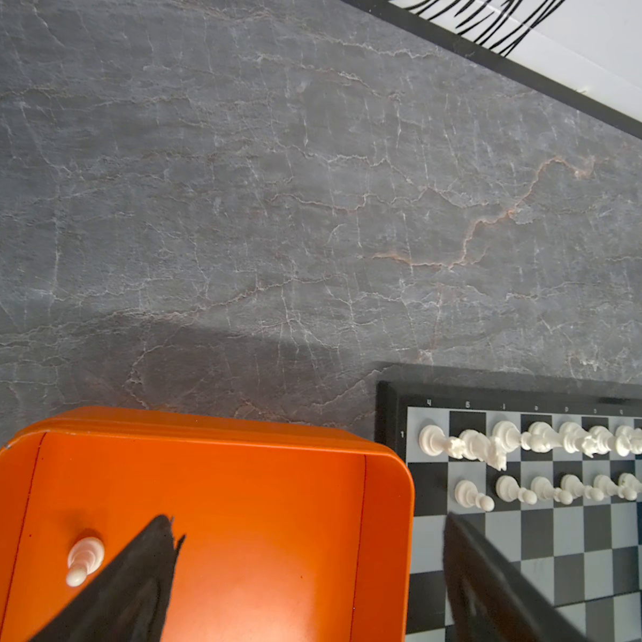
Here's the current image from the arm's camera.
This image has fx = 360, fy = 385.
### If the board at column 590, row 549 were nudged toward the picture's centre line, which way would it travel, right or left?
left

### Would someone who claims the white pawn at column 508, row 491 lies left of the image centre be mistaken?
yes

